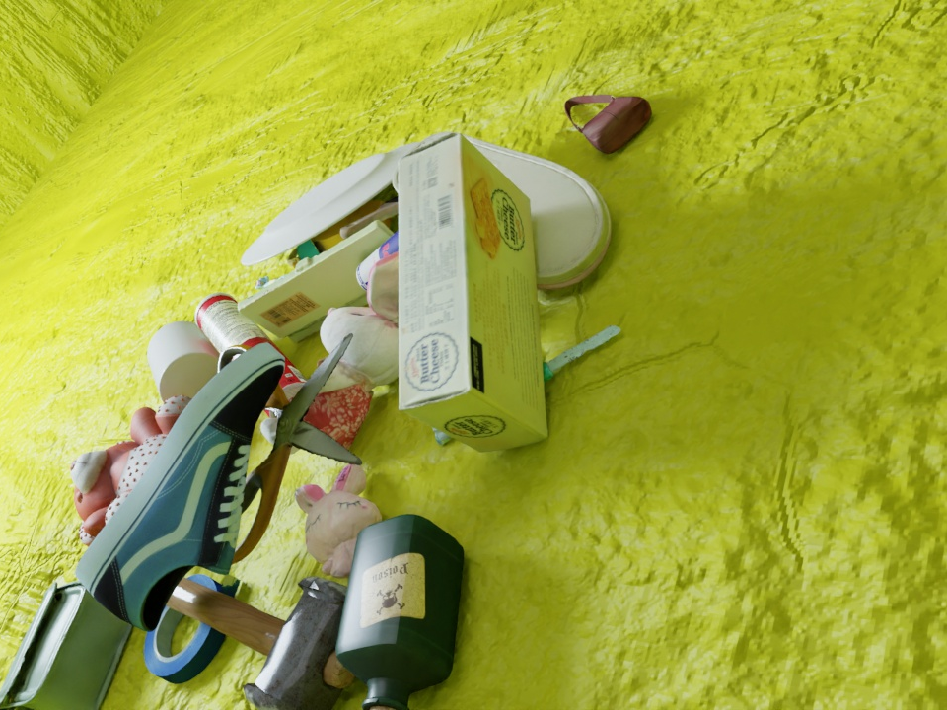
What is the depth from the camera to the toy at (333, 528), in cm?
69.6
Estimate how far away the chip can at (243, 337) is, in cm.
91.6
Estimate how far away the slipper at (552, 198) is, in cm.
78.9
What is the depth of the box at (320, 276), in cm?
90.7
